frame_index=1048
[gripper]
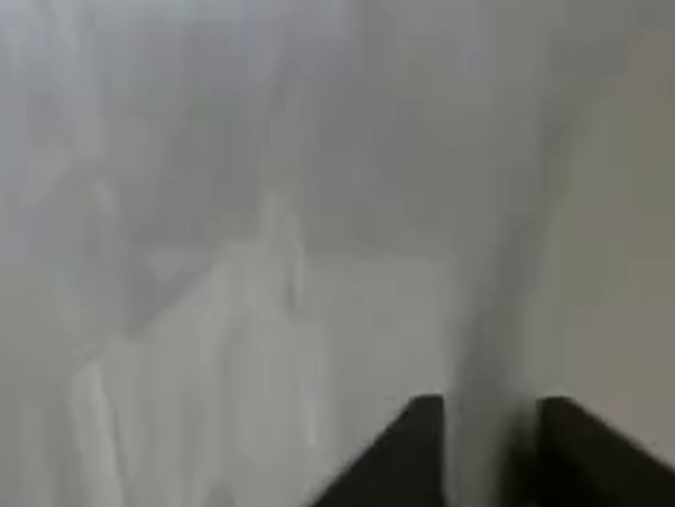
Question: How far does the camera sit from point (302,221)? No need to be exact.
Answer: Approximately 147 mm

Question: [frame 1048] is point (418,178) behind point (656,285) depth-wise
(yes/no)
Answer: Yes

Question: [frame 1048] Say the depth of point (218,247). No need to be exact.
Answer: Approximately 149 mm

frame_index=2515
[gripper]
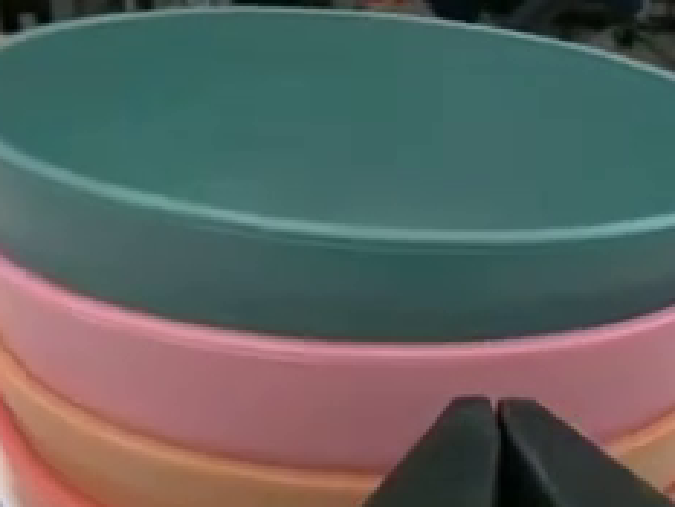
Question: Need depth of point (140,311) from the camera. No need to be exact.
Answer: Approximately 124 mm

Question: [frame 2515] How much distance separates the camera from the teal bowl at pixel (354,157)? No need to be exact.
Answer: Approximately 235 mm

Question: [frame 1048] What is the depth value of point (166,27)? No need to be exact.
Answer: Approximately 138 mm

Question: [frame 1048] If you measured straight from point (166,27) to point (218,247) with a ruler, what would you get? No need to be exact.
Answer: Approximately 34 mm

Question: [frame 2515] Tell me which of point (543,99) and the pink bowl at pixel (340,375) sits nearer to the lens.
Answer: The pink bowl at pixel (340,375)

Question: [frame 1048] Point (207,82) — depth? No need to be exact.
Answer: Approximately 141 mm

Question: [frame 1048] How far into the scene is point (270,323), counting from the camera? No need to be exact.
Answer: Approximately 153 mm

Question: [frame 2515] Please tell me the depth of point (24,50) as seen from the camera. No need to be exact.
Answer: Approximately 179 mm

